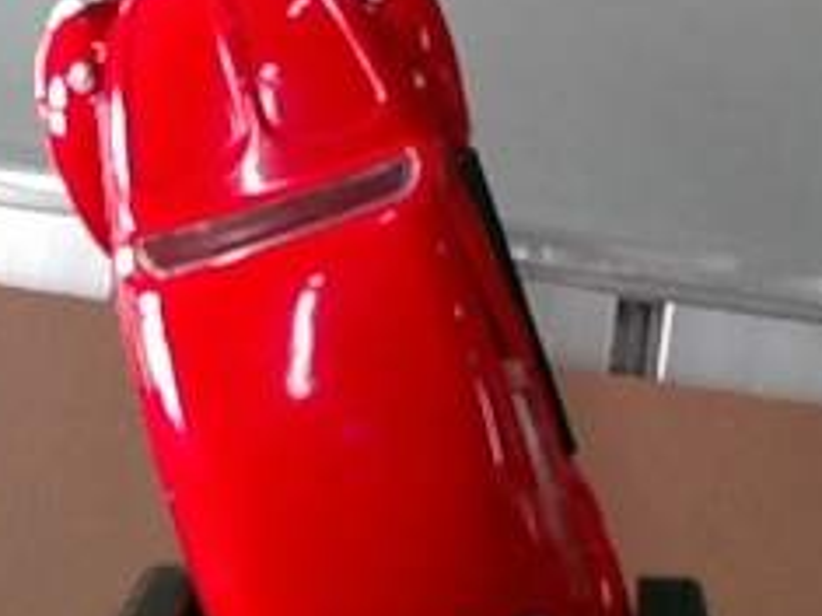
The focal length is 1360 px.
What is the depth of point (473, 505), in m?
0.129
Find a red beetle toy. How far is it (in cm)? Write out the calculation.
Position in the image: (250, 92)
Edge pixels: (156, 465), (536, 344)
Span in pixels = sqrt((536 - 156)^2 + (465 - 344)^2) = 399 px
Actual span ≈ 3.9 cm
Distance = focal length * actual span / span in pixels = 1360 * 3.9 / 399 = 13.3 cm
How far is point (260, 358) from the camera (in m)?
0.132
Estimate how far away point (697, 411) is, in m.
0.219
